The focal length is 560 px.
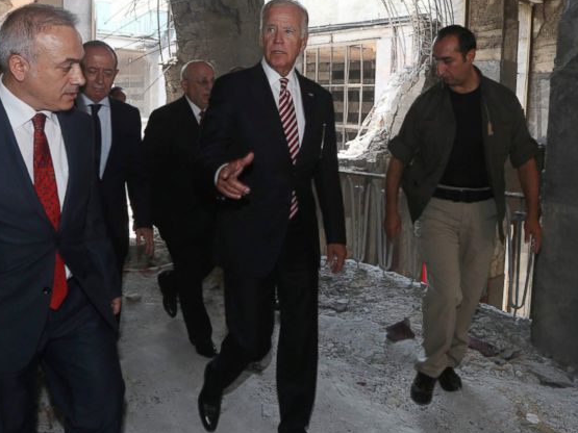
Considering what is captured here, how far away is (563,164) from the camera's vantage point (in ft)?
11.5

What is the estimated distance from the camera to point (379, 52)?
1072 centimetres

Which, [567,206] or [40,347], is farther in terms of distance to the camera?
[567,206]

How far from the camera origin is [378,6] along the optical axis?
10.4m

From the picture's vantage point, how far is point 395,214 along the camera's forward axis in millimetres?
3407

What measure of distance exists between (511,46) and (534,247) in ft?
18.0

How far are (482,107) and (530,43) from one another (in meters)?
8.29

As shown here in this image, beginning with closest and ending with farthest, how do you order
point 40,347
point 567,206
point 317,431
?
point 40,347 → point 317,431 → point 567,206

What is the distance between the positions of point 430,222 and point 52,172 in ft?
7.06

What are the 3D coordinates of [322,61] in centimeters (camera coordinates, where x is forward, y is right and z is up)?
(1185, 70, 333)

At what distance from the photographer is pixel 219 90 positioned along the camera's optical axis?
249 centimetres

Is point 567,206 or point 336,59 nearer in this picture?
point 567,206

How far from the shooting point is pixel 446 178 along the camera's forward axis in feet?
10.5

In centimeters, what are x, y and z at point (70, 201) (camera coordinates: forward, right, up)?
(183, -73, 5)

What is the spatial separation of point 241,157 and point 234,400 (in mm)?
1507

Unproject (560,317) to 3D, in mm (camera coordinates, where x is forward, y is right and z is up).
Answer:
(3682, 1672, -611)

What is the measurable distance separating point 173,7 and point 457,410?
4.08 metres

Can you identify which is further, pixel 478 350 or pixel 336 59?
pixel 336 59

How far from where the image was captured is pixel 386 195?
3.29 m

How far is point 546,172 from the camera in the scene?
362cm

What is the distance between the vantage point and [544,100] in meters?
10.2

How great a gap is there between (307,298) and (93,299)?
100 cm

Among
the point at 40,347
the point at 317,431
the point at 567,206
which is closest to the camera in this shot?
the point at 40,347
